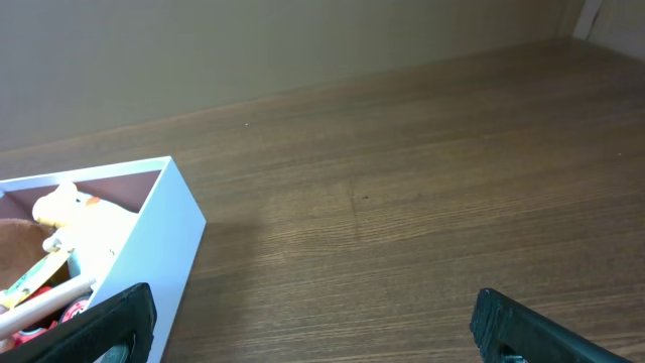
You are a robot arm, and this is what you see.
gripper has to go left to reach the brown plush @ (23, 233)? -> yes
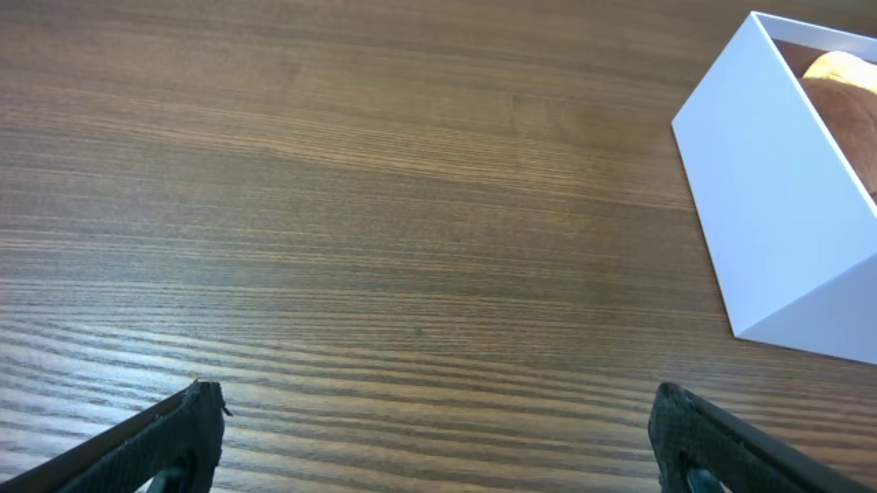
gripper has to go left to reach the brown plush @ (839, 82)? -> no
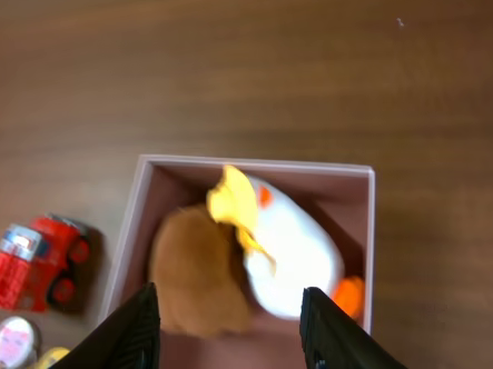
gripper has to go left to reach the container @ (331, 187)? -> no
